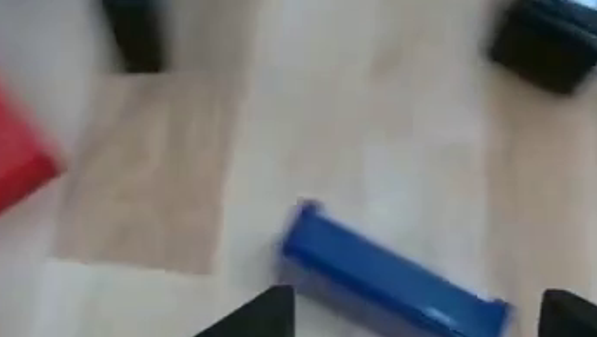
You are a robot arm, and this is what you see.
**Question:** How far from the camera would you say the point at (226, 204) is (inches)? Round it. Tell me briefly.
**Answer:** The range from the camera to the point at (226, 204) is 7 in.

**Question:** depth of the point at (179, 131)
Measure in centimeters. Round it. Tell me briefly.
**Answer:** The camera is separated from the point at (179, 131) by 19 cm.

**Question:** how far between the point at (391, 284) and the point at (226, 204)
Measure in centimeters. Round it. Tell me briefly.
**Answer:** Between the point at (391, 284) and the point at (226, 204), the distance is 6 cm.

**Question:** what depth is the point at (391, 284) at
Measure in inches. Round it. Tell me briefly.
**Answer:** From the viewpoint of this photo, the point at (391, 284) is 5 in away.

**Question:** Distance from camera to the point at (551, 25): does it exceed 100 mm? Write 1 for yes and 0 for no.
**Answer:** 1

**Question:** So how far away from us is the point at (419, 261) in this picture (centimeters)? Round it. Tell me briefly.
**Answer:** Along the camera's viewing axis, the point at (419, 261) is 18 cm out.

